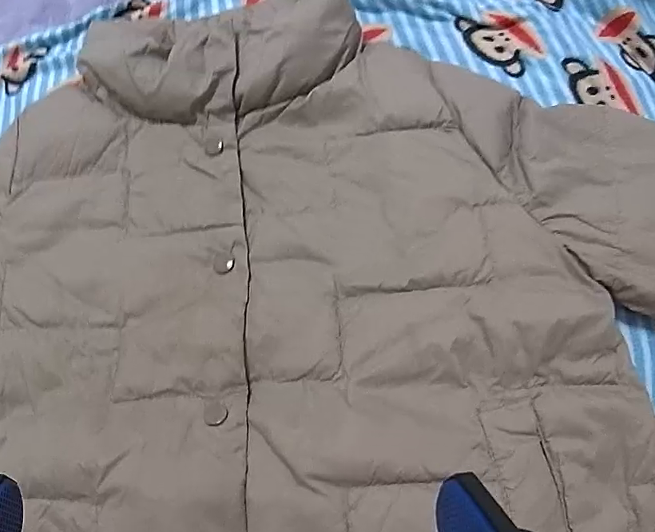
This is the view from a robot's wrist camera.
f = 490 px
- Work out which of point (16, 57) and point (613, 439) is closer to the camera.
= point (613, 439)
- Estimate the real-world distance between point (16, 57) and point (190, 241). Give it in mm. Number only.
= 353
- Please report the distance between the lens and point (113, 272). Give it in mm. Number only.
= 323
